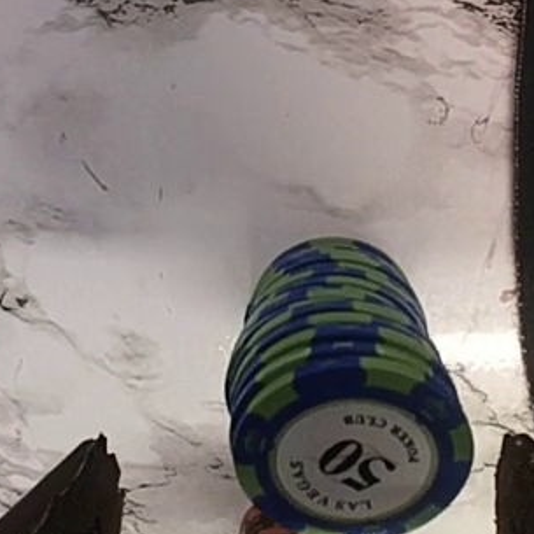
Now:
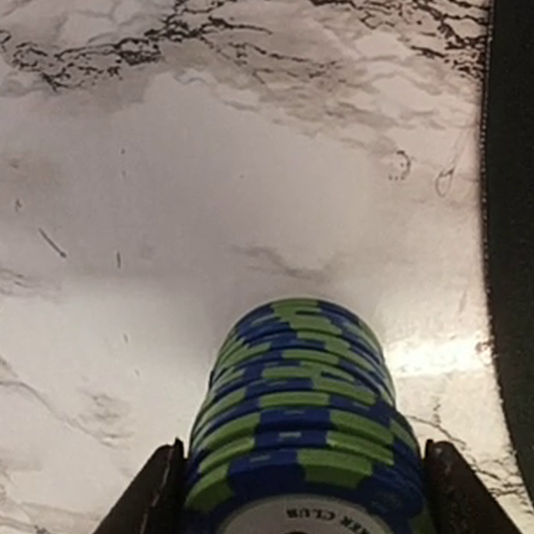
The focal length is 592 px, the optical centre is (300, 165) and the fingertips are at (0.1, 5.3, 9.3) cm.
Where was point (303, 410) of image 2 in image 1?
[354, 326]
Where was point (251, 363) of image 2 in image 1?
[294, 287]
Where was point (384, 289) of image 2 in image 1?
[418, 232]
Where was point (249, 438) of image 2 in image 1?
[305, 348]
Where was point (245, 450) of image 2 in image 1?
[303, 358]
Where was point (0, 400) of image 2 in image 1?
[26, 339]
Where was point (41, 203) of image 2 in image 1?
[86, 136]
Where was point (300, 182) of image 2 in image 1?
[343, 123]
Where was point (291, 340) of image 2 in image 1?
[334, 268]
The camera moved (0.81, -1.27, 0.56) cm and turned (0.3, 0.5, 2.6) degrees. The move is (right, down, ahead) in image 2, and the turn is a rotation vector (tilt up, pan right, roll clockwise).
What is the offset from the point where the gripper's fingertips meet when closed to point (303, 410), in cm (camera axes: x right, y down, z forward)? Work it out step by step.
In image 1: (354, 326)
Lens distortion: too large to triangulate
Estimated depth ≈ 8.2 cm
Right of the camera ≈ 0.1 cm
Down from the camera ≈ 3.6 cm
From the fingertips = (right, down, depth) - fingertips = (0.1, 3.6, 8.2) - (0.1, 5.3, 9.3) = (0.0, -1.7, -1.1) cm
Between the fingers? no
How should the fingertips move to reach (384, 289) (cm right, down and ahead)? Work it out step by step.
In image 1: (418, 232)
Lens distortion: small
With the camera's turn undone = (418, 232) rotated by (-0.3, -0.5, -2.6) degrees = (416, 230)
Shift in y = 230 - 289 = -59 px
Pixels from centre = 230 - 165 = 65 px
Depth = (focal length · move down - pixels from centre · move ahead) / shift = (592 · (-1.27) - 65 · 0.56) / (-59) = (-751.84 - 36.4) / (-59) = -788.24 / (-59) = 13.4 cm
Right of the camera = (x - centre x) · depth / focal length = (384 - 300) · 13.4 / 592 = 1.9 cm
Down from the camera = (y - centre y) · depth / focal length = (289 - 165) · 13.4 / 592 = 2.8 cm
From the fingertips = (right, down, depth) - fingertips = (1.9, 2.8, 13.4) - (0.1, 5.3, 9.3) = (1.8, -2.5, 4.1) cm
Between the fingers? no
